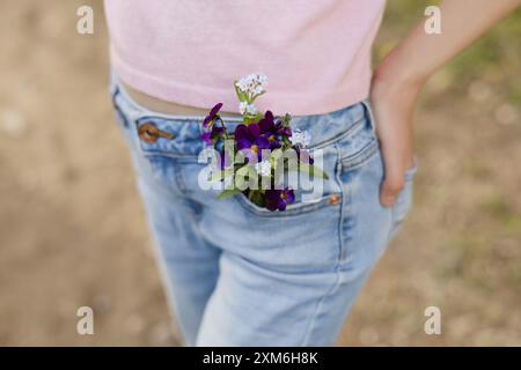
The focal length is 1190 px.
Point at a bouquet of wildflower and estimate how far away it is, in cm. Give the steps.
Position in the image: (257, 150)
Opposite edges: (234, 81), (284, 209)
Apparent span = sqrt((284 - 234)**2 + (209 - 81)**2) = 137 px
Actual span ~ 13.6 cm
Distance = focal length * actual span / apparent span = 1190 * 13.6 / 137 = 118.1 cm
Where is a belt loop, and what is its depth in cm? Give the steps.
Position in the image: (369, 115)
Opposite edges: (366, 98), (375, 134)
Apparent span = sqrt((375 - 366)**2 + (134 - 98)**2) = 37 px
Actual span ~ 4.0 cm
Distance = focal length * actual span / apparent span = 1190 * 4.0 / 37 = 128.6 cm
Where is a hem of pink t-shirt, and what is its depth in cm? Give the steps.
Position in the image: (232, 101)
Opposite edges: (116, 73), (364, 98)
Apparent span = sqrt((364 - 116)**2 + (98 - 73)**2) = 249 px
Actual span ~ 26.0 cm
Distance = focal length * actual span / apparent span = 1190 * 26.0 / 249 = 124.3 cm
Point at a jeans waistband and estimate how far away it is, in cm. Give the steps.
Position in the image: (192, 124)
Opposite edges: (125, 124), (373, 128)
Apparent span = sqrt((373 - 125)**2 + (128 - 124)**2) = 248 px
Actual span ~ 26.0 cm
Distance = focal length * actual span / apparent span = 1190 * 26.0 / 248 = 124.8 cm
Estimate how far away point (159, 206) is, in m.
1.389
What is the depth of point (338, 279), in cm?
130.0
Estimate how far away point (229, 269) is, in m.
1.336
